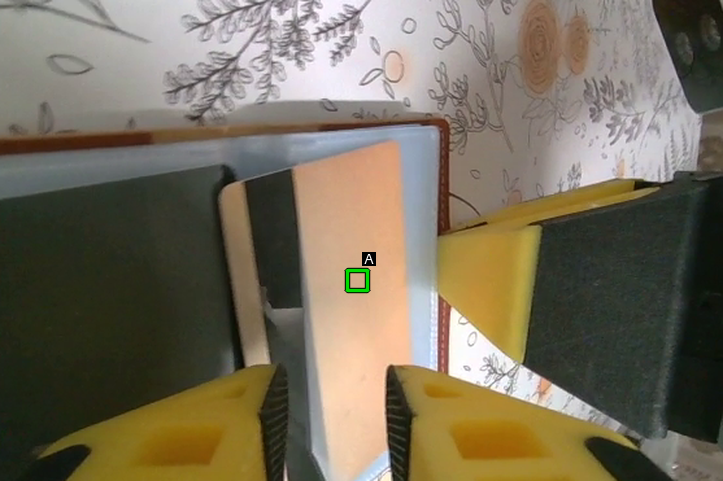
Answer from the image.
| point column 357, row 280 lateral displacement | right 6 mm |
